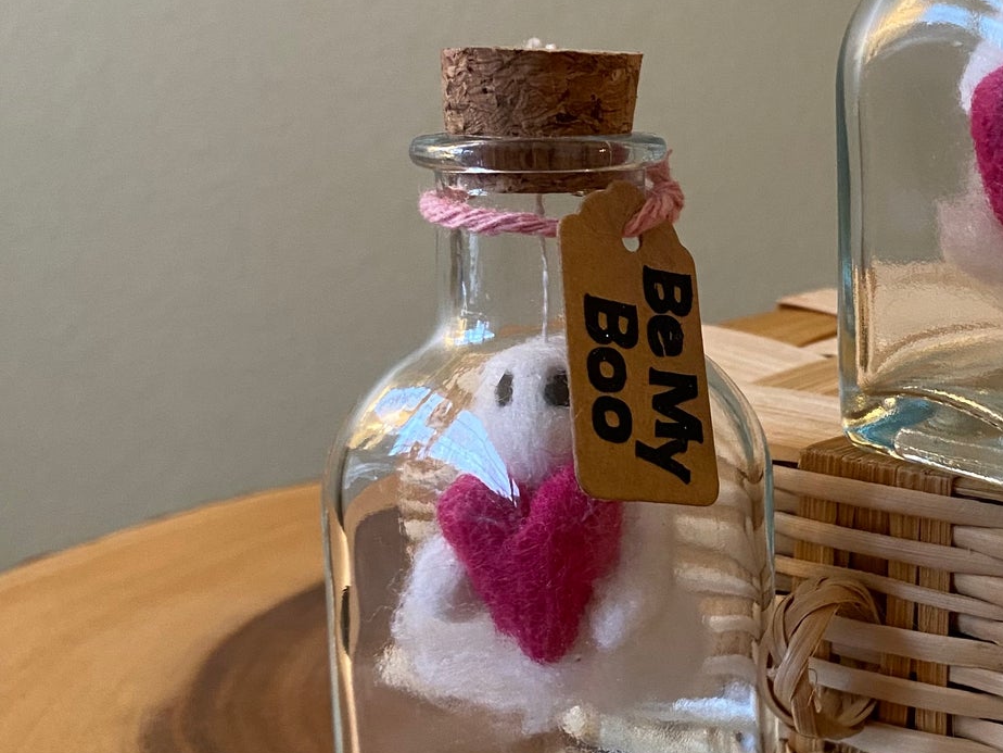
Query: Would you say the glass bottle at pixel (469, 700) lies more than 30 inches from where the camera is?
[a] Yes
[b] No
Result: [b] No
Query: How far away does the pink felted heart at pixel (532, 555) sit from the point where this was shot?
[a] 21.8 inches
[b] 10.6 inches
Result: [b] 10.6 inches
Query: Depth estimate for the kraft paper tag at pixel (635, 360), please.
[a] 18.0 inches
[b] 6.4 inches
[c] 3.8 inches
[d] 10.7 inches
Result: [d] 10.7 inches
Query: Give me the depth of the pink twine at pixel (548, 227).
[a] 6.0 inches
[b] 19.3 inches
[c] 34.8 inches
[d] 10.7 inches
Result: [d] 10.7 inches
Query: How far is the pink felted heart at pixel (532, 555) from the kraft paper tag at pixel (635, 360)?
Result: 1.0 inches.
Query: I'm wondering how far the pink twine at pixel (548, 227) is from the surface at (837, 468).
[a] 2.1 inches
[b] 1.1 inches
Result: [a] 2.1 inches
Query: Depth to the surface at (562, 82), please.
[a] 10.6 inches
[b] 15.0 inches
[c] 21.3 inches
Result: [a] 10.6 inches
Query: What's the depth of the surface at (837, 468) in this frame?
[a] 11.9 inches
[b] 20.8 inches
Result: [a] 11.9 inches
